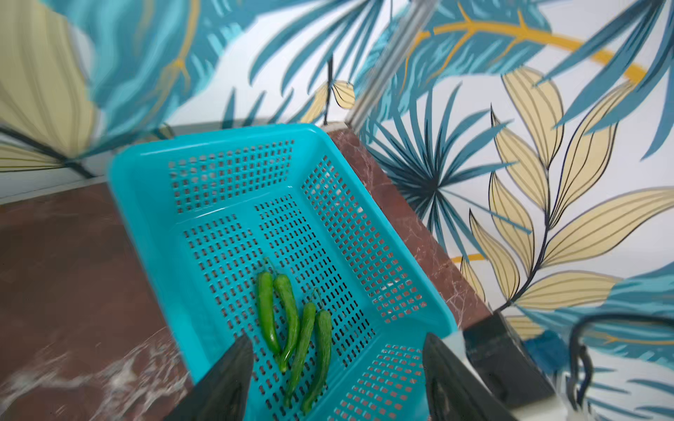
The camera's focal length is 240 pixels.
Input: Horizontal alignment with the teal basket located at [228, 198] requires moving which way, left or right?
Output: left
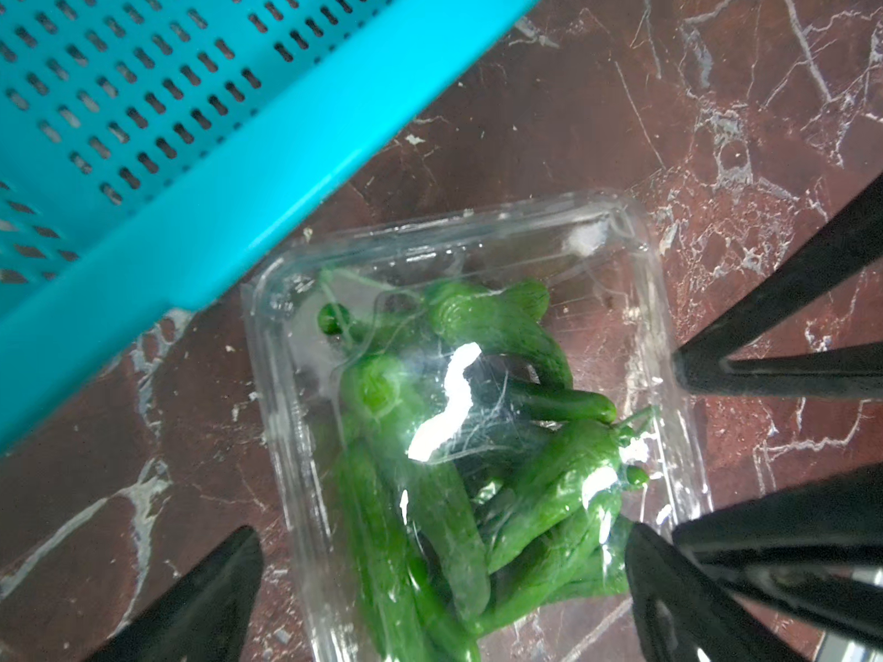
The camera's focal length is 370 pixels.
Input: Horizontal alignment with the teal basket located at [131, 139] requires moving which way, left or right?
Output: left
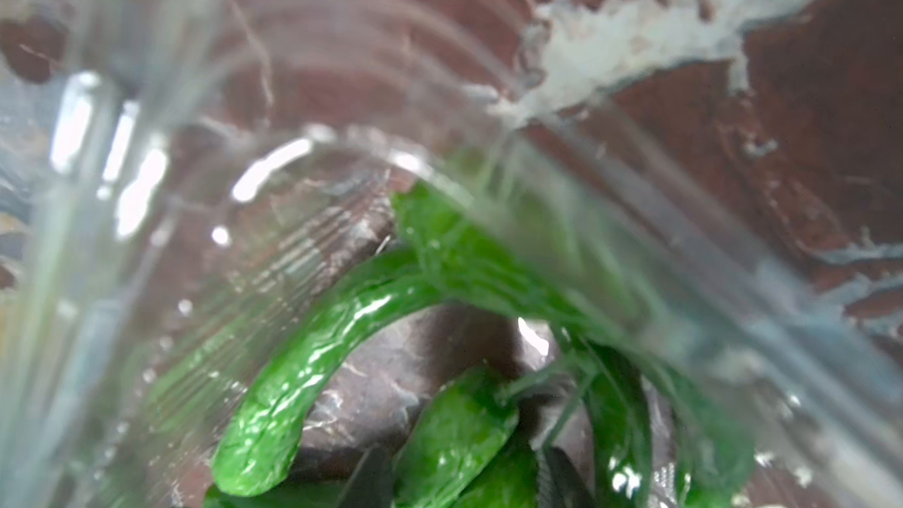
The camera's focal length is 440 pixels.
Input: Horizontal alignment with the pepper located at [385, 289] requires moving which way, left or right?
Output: left
